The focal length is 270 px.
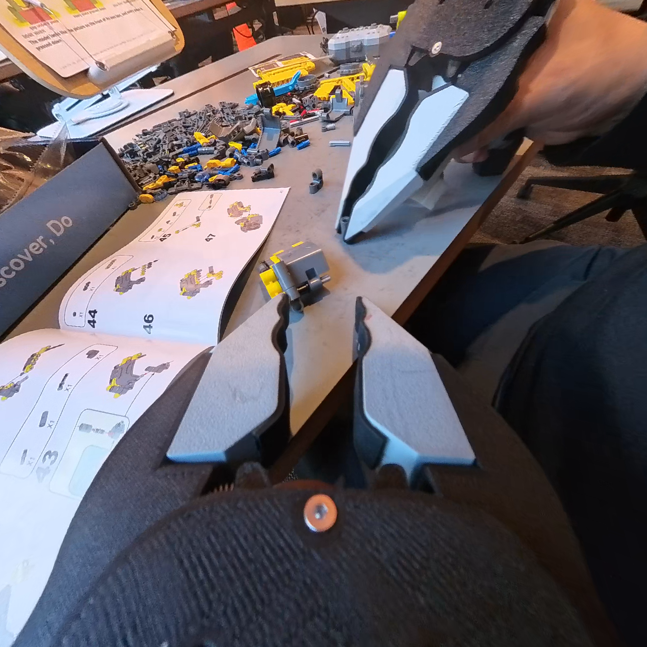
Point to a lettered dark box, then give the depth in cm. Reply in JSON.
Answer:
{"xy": [59, 213], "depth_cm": 22.5}

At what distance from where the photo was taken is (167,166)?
1.096 feet

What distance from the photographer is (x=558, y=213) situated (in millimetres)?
1115

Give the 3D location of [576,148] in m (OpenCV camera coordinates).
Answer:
(0.190, -0.132, 0.204)

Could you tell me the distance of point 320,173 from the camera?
25.0cm

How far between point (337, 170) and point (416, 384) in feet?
0.851

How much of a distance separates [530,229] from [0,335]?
1.445 metres

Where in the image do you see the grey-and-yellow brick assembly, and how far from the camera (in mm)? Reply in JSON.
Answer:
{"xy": [294, 273], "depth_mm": 165}

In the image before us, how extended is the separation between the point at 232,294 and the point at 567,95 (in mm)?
238

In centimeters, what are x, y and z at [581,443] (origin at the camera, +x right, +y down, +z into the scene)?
(12.8, 6.0, 13.4)

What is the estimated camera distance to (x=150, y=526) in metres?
0.051

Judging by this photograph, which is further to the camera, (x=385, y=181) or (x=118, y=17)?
(x=118, y=17)

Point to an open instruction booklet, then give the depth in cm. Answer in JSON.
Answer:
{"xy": [168, 266], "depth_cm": 20.3}

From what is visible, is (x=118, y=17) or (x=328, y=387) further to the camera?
(x=118, y=17)

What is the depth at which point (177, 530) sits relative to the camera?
0.047 meters

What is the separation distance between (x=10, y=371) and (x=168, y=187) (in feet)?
0.764

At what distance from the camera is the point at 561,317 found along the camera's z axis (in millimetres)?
191

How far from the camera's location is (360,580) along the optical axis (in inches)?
1.66

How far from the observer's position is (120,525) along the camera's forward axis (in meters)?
0.051

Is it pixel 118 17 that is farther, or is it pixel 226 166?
pixel 118 17
